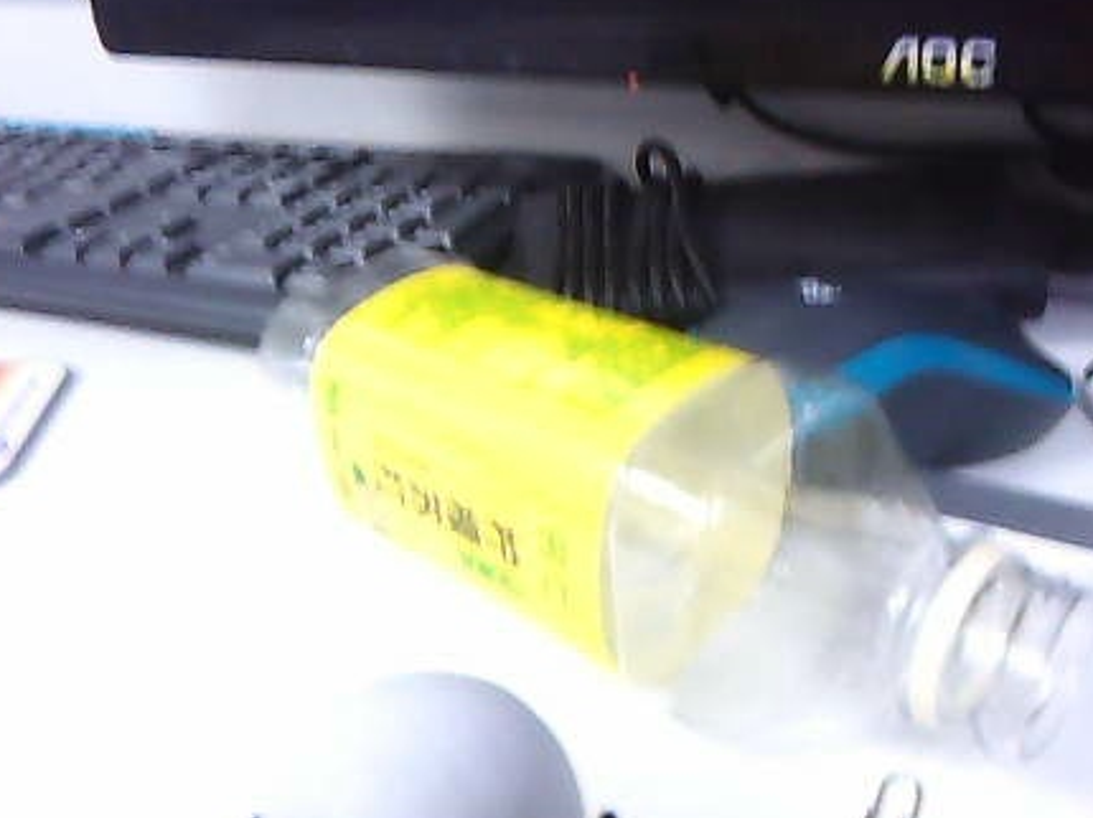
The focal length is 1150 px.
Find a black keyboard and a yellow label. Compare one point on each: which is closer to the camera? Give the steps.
Black keyboard: at (105, 224), depth ≈ 40.1 cm
Yellow label: at (489, 402), depth ≈ 21.7 cm
Comparison: 21.7 < 40.1
Answer: yellow label
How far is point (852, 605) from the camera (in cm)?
18.2
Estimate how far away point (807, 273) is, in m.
0.317
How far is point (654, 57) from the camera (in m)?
0.287
